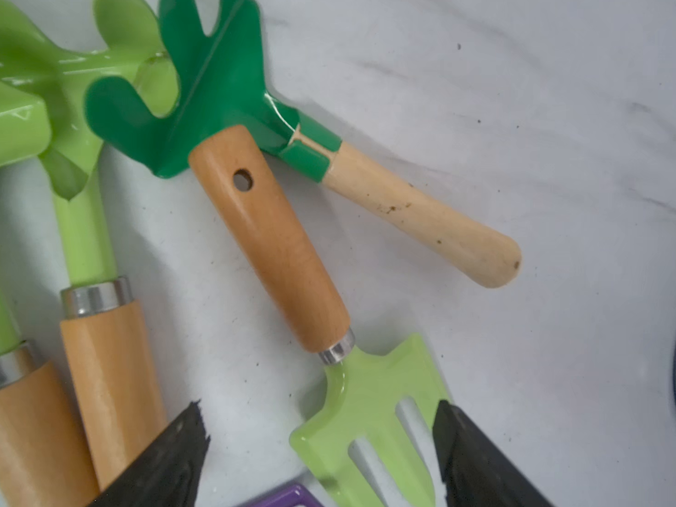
1. How long is the wooden handle at pixel (x=256, y=212) from one end to the other in meters?
approximately 0.079m
2. Would you mind estimating how wide the wooden handle at pixel (x=256, y=212) is in meters?
approximately 0.021m
